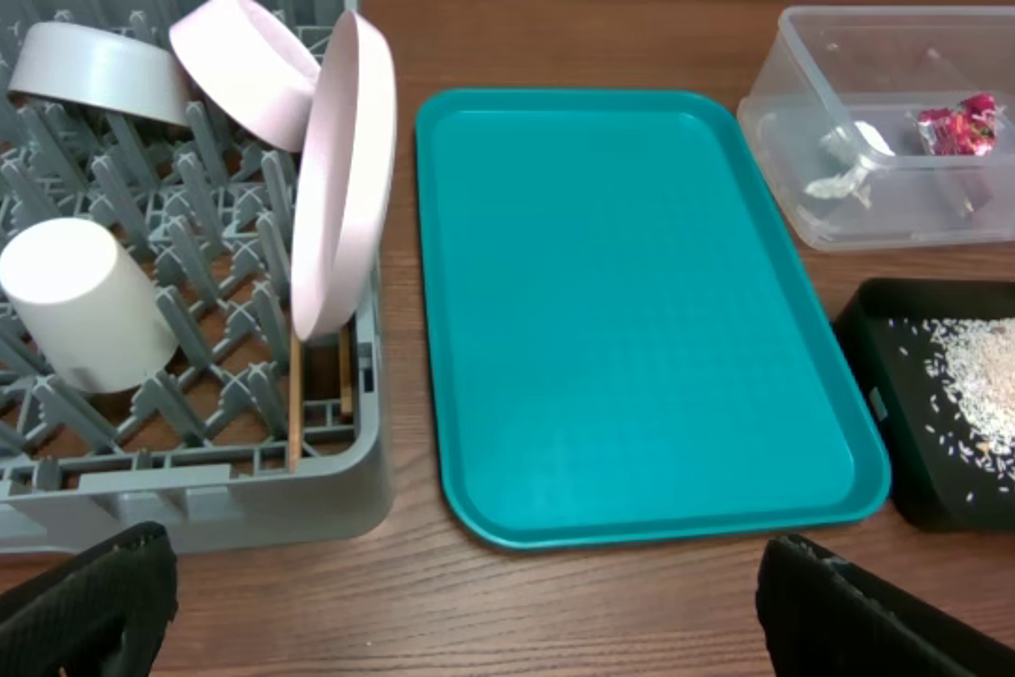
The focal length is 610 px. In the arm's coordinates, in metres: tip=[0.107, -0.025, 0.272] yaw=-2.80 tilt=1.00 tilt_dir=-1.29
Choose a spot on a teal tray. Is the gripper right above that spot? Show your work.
Teal tray: pixel (653, 416)
Where the gripper would land: (414, 662)
Error right in the picture ≈ 0.157 m
Error up in the picture ≈ 0.154 m
Picture right, in the arm's axes = (cos(yaw), sin(yaw)) = (cos(-2.80), sin(-2.80)) = (-0.942, -0.335)
Picture up, in the arm's axes = (-sin(yaw), cos(yaw)) = (0.335, -0.942)
Move = error right * picture right + error up * picture up = 0.157 * (-0.942, -0.335) + 0.154 * (0.335, -0.942) = (-0.096, -0.198) m
New position = tip + move = (0.107, -0.025) + (-0.096, -0.198) = (0.011, -0.223) m
Length of the move = sqrt((-0.096)^2 + (-0.198)^2) = 0.220 m
Lined up (within 0.02 m)? 0.220 >= 0.02, so no
